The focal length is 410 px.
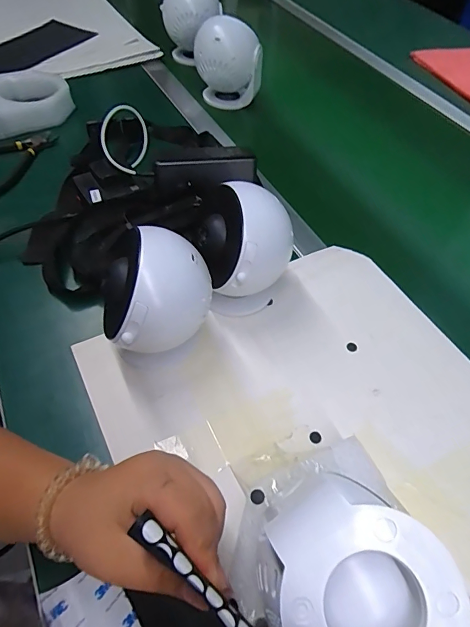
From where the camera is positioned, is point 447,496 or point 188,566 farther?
point 447,496

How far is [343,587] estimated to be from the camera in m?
0.200

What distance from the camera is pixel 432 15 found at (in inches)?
43.09

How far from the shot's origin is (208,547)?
19.7 centimetres

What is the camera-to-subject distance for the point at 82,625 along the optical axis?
26.6cm

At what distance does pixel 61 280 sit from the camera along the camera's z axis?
1.515 ft

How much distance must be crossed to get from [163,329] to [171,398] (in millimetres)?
84

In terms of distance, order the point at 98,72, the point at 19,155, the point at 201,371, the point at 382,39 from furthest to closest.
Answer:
the point at 382,39, the point at 98,72, the point at 19,155, the point at 201,371

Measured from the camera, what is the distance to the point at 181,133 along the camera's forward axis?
611 millimetres

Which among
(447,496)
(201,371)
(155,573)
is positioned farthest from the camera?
(201,371)

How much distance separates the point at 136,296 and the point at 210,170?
26.0 centimetres

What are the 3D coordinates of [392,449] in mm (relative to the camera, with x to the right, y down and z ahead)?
(138, 120, 350)

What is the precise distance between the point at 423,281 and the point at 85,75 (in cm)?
116.6

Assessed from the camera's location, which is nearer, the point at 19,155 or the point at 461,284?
the point at 19,155

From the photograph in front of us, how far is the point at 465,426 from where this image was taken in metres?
0.366

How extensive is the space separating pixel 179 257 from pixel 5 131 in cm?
48.5

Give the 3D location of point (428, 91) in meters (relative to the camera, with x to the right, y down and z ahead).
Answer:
(0.390, -0.447, 0.824)

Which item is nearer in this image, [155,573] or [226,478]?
[155,573]

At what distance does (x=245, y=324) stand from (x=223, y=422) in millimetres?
111

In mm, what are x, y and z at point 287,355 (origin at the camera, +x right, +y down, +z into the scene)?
(54, 43, 410)

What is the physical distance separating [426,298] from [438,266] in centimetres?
11.6

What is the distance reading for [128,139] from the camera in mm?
634

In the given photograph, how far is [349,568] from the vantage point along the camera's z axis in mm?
203
